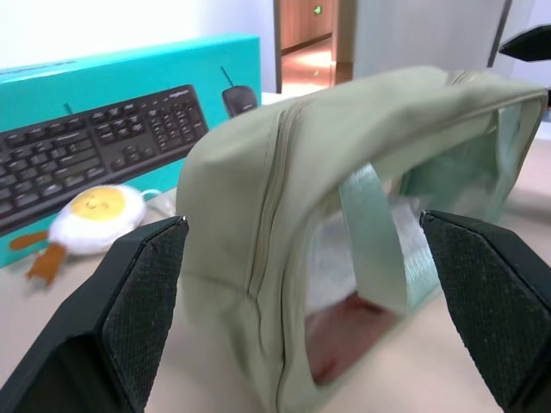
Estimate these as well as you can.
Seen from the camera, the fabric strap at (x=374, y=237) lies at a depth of 5 inches.
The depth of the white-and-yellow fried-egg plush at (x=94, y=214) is 12 inches.
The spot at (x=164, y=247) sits 3 inches from the camera.
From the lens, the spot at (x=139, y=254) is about 3 inches away.
